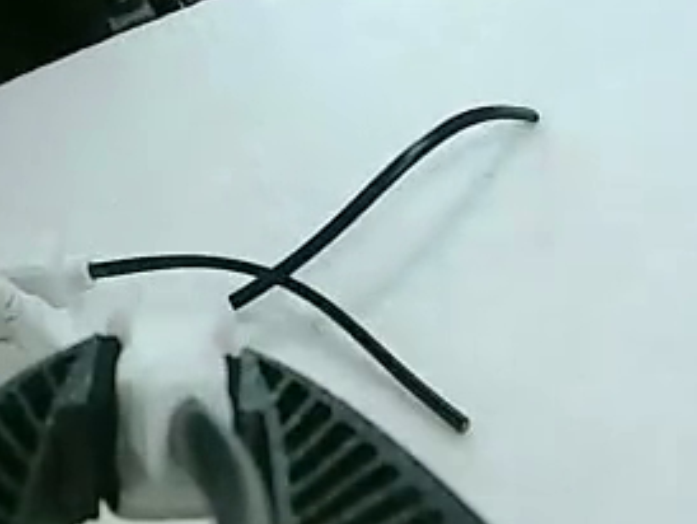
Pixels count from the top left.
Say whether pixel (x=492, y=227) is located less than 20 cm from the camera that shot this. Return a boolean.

false

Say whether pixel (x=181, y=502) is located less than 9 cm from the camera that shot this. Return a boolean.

false

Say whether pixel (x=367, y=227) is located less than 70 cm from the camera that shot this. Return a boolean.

true

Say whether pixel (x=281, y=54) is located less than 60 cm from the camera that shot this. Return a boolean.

true

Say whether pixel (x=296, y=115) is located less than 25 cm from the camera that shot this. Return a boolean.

false

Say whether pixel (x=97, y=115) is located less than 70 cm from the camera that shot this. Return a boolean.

true

